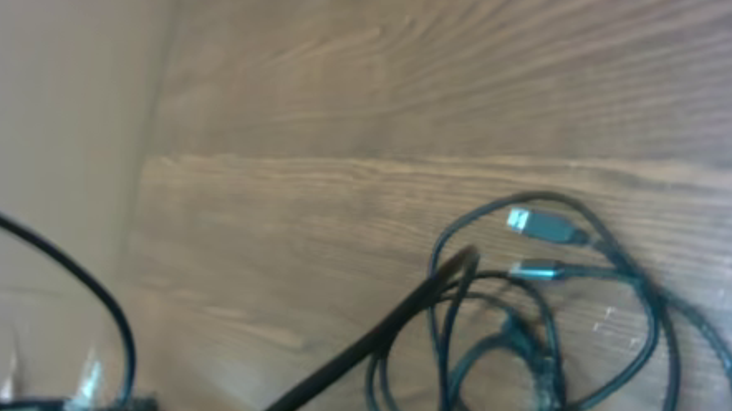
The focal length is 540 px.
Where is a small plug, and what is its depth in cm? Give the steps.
Position in the image: (545, 226)
Opposite edges: (509, 219), (587, 235)
Span in the image = √((587 - 509)² + (235 - 219)²) = 80 px
True span ≈ 4.6 cm
Depth = focal length × true span / span in the image = 540 × 4.6 / 80 = 31.1 cm
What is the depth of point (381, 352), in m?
0.41
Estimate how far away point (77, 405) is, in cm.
80.9
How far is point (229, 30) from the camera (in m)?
0.69
